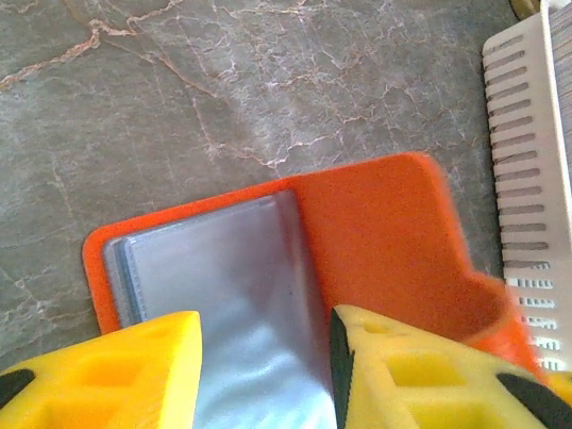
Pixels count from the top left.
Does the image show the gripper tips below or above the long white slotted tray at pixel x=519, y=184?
below
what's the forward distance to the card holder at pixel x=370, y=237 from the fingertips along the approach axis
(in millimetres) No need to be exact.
30 mm
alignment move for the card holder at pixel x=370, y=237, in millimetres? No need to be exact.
30 mm right / 5 mm up
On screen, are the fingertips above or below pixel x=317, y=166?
below
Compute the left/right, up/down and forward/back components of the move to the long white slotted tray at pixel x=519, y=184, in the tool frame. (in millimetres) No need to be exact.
139 mm right / 32 mm down / 135 mm forward
